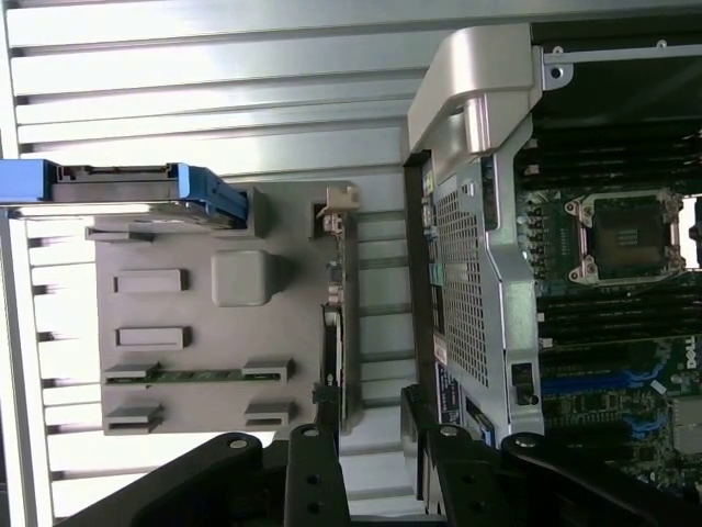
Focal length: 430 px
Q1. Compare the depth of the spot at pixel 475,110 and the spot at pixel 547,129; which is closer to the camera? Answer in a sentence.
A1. The closer one is the spot at pixel 475,110.

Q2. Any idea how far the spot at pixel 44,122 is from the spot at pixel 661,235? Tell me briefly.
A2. ~52.6 cm

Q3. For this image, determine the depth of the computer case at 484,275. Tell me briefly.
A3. About 22.0 cm from the camera.

